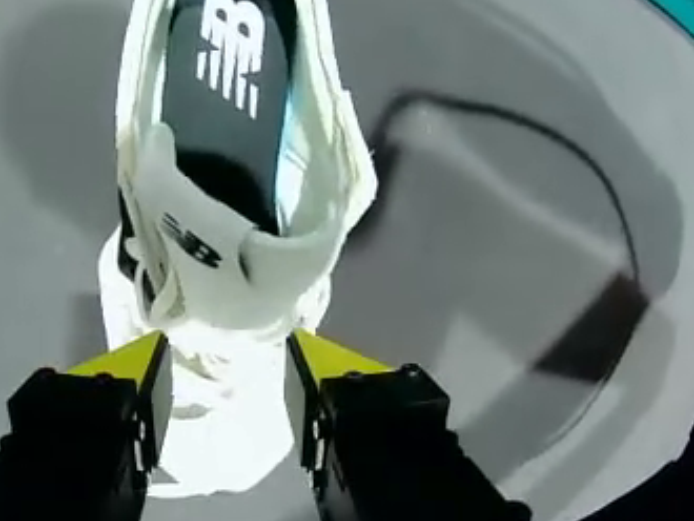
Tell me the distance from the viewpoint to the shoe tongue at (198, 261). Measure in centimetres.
12.9
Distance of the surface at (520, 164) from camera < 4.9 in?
nope
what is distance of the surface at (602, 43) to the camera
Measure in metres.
0.322
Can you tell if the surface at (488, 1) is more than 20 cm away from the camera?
yep
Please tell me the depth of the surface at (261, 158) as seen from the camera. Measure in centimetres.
19.3
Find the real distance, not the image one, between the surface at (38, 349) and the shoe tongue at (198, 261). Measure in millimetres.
164
